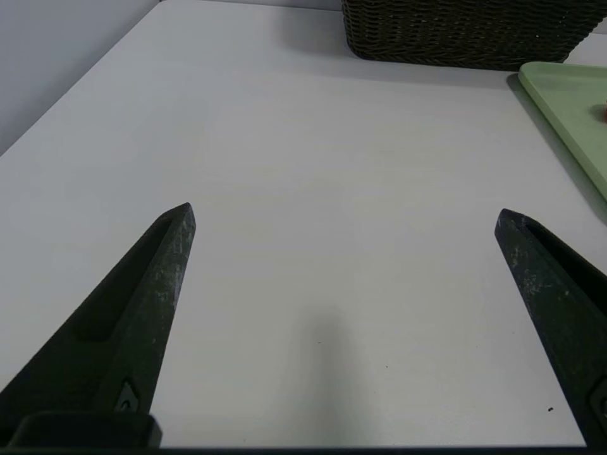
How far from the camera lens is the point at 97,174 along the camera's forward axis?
280 mm

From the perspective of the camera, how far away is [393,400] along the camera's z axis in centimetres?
17.6

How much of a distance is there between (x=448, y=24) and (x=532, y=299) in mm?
382

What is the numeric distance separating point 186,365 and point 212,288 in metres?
0.04

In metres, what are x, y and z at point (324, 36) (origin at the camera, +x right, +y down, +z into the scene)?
(0.025, -0.228, 0.486)

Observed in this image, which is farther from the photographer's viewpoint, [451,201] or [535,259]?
[451,201]

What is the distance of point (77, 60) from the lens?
399mm

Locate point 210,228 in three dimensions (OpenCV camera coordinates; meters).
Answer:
(-0.056, 0.001, 0.247)

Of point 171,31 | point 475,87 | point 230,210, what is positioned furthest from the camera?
point 171,31

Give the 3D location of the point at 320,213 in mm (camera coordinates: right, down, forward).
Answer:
(11, -9, 261)

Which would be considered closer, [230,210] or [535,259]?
[535,259]

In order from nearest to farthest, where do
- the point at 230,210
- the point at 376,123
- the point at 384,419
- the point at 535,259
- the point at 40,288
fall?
1. the point at 535,259
2. the point at 384,419
3. the point at 40,288
4. the point at 230,210
5. the point at 376,123

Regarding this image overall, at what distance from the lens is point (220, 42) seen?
458 mm

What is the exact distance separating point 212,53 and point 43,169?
0.739 ft

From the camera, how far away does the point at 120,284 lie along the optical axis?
0.09 metres

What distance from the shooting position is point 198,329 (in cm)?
19.8

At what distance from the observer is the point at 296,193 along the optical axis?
27.5cm

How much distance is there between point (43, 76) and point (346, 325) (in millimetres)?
335

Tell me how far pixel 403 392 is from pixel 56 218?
8.63 inches

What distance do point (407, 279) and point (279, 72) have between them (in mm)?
272

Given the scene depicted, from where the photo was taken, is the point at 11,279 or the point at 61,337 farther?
the point at 11,279

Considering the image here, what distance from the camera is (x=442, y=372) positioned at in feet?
0.61

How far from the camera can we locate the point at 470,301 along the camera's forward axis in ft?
0.71
